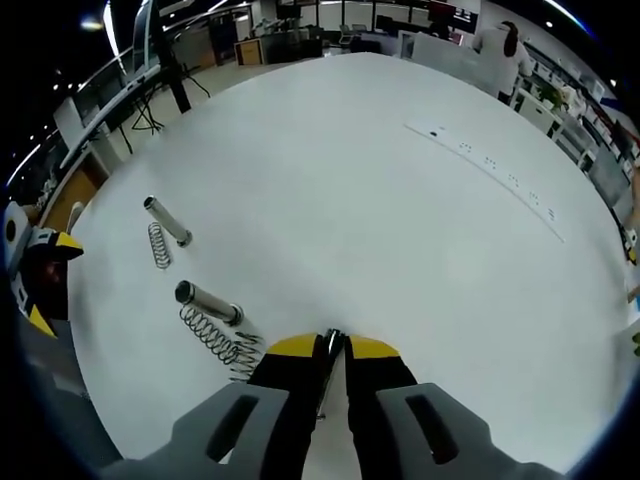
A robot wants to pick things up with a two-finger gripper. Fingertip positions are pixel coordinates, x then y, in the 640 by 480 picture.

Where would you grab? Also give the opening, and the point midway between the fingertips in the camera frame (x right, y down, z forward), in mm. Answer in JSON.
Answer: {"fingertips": [[202, 333], [224, 281]], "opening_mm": 35, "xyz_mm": [-67, 36, 107]}

